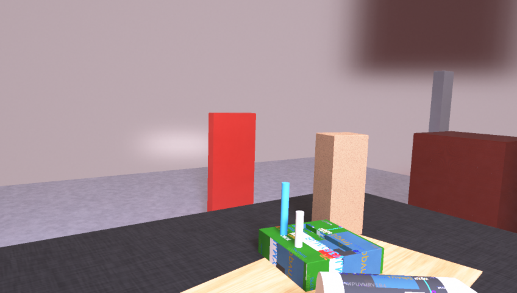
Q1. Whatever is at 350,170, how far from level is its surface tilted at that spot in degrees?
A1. 90°

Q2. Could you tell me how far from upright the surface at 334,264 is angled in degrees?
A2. 0°

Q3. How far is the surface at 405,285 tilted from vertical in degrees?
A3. 76°

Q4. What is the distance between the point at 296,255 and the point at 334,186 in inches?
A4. 6.1 inches

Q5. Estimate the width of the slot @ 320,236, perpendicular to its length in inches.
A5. 0.9 inches

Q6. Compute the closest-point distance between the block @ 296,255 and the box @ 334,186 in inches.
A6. 0.2 inches

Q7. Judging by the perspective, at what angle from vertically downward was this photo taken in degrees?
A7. 83°

